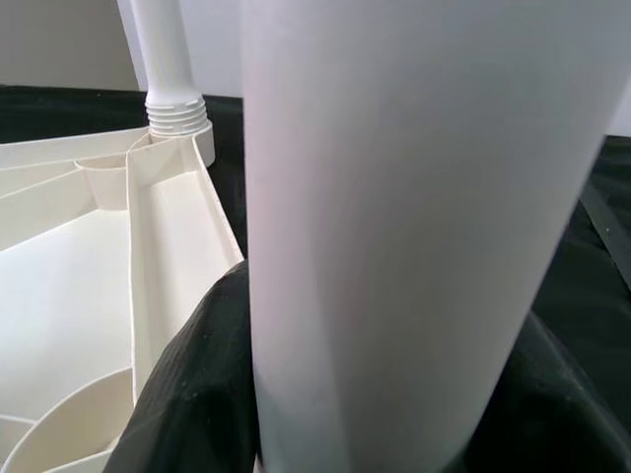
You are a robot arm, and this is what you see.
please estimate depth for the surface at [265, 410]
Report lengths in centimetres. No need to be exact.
6 cm.
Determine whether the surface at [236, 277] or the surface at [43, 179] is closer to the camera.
The surface at [236, 277].
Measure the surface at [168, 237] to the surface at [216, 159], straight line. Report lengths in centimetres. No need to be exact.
12 cm.
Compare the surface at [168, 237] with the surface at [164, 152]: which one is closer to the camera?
The surface at [168, 237].
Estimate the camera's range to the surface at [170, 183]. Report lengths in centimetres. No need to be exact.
34 cm.
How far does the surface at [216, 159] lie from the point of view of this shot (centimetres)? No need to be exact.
37 cm.
